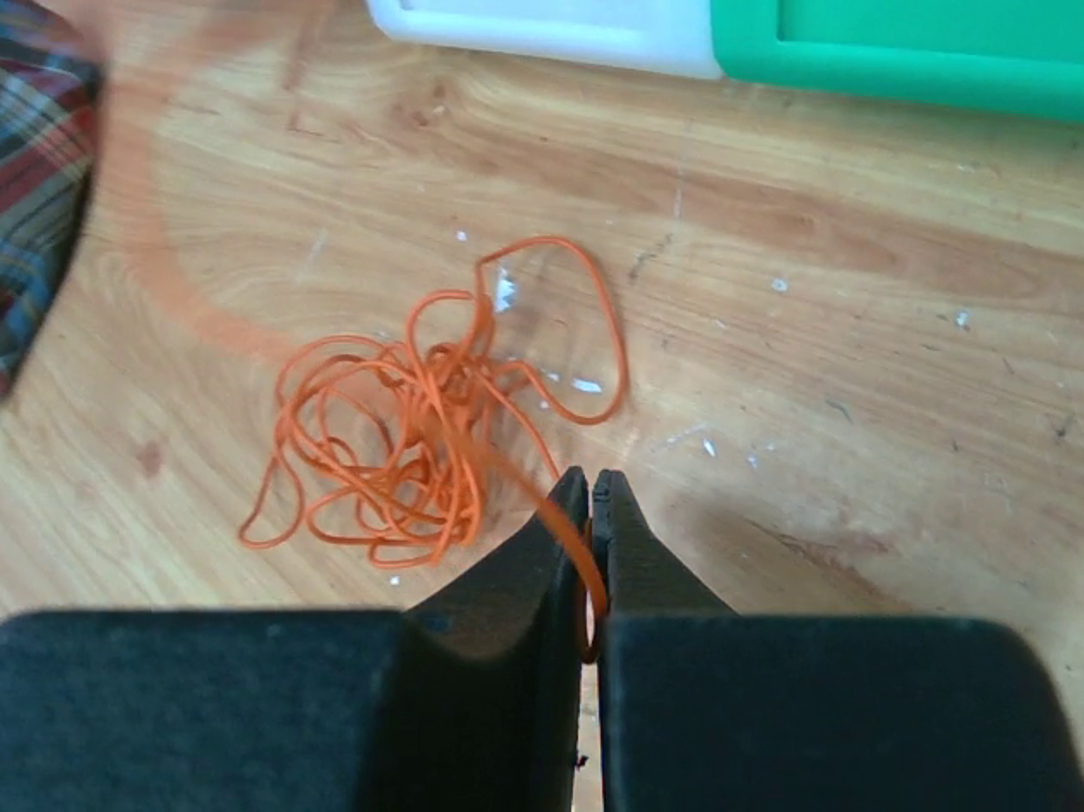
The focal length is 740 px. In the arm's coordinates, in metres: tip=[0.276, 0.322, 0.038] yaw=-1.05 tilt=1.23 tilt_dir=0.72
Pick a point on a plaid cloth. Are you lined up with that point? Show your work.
Plaid cloth: at (2, 81)
Where the gripper would land, going straight down: (657, 509)
Gap right in the picture ≈ -0.330 m
Gap up in the picture ≈ 0.224 m
Picture right, in the arm's axes = (cos(yaw), sin(yaw)) = (cos(-1.05), sin(-1.05)) = (0.498, -0.867)
Picture up, in the arm's axes = (-sin(yaw), cos(yaw)) = (0.867, 0.498)
Move = gap right × picture right + gap up × picture up = -0.330 × (0.498, -0.867) + 0.224 × (0.867, 0.498) = (0.030, 0.398) m
Goal = tip + move = (0.276, 0.322) + (0.030, 0.398) = (0.306, 0.720) m
Distance to move = √(0.030² + 0.398²) = 0.399 m
Lined up (within 0.02 m)? 0.399 ≥ 0.02, so no
